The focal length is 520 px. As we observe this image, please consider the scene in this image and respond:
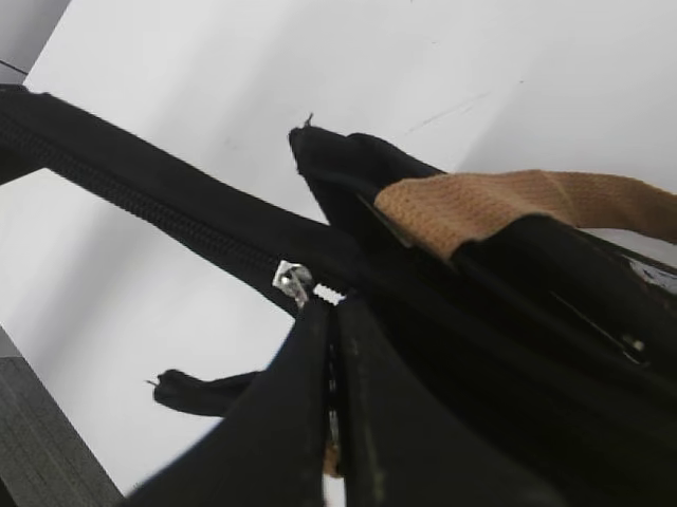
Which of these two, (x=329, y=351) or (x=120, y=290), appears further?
(x=120, y=290)

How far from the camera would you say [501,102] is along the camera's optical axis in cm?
33.1

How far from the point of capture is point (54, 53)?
55.1 cm

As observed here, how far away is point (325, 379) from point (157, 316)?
1.178ft

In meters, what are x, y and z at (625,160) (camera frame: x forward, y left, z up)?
(0.290, -0.158, 0.041)

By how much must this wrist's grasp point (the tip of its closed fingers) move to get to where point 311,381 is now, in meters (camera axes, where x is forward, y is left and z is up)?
(-0.037, 0.004, 0.002)

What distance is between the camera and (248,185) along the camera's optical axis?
0.403m

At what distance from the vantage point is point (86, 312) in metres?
0.453

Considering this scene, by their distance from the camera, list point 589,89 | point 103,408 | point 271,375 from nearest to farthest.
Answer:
point 271,375 → point 589,89 → point 103,408

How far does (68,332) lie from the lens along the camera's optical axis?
1.504 ft

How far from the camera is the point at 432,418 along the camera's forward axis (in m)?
0.073

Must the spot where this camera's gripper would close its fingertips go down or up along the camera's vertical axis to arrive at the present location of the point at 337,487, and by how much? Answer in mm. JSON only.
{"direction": "down", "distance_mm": 131}

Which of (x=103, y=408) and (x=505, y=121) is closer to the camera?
(x=505, y=121)

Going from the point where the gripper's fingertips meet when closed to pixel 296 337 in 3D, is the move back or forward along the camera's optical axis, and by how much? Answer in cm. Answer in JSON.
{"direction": "back", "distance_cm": 2.3}

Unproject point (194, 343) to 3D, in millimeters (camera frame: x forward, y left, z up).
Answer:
(395, 111, -83)

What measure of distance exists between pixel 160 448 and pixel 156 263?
0.467 feet

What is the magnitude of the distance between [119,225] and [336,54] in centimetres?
23.9

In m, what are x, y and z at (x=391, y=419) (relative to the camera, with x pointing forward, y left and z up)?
(0.073, -0.007, -0.026)

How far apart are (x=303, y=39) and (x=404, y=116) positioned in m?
0.119

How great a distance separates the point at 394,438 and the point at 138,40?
20.57 inches

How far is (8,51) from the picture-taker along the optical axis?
23.76 inches

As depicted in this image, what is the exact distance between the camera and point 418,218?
0.151 metres

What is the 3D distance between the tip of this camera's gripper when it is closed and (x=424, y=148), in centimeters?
24.6

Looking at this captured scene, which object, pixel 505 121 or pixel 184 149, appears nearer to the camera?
pixel 505 121

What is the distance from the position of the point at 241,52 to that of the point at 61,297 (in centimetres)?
27.0

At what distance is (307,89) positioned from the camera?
0.401 m

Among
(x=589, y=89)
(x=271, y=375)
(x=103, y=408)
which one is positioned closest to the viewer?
(x=271, y=375)
